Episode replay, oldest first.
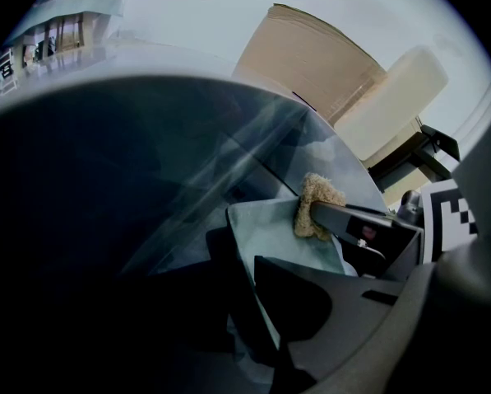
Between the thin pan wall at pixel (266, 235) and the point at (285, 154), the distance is six inches.
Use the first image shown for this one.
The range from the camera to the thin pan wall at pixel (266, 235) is six inches.
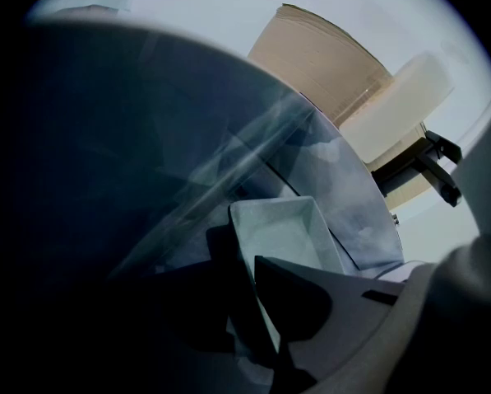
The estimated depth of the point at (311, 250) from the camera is seven inches.
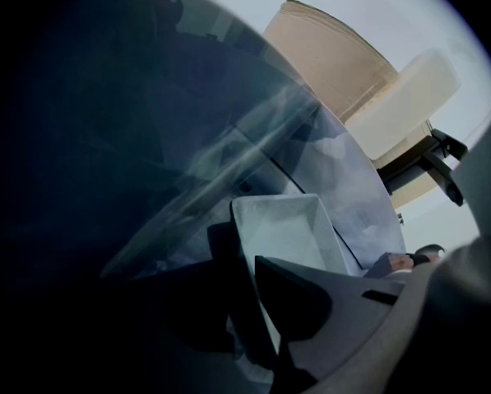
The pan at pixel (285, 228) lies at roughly seven inches from the camera.
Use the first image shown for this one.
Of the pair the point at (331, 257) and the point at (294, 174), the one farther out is the point at (294, 174).
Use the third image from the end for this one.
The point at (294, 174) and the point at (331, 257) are six inches apart.
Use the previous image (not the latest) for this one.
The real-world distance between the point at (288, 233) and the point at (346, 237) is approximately seven inches.
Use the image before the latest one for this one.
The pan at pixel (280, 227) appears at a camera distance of seven inches.
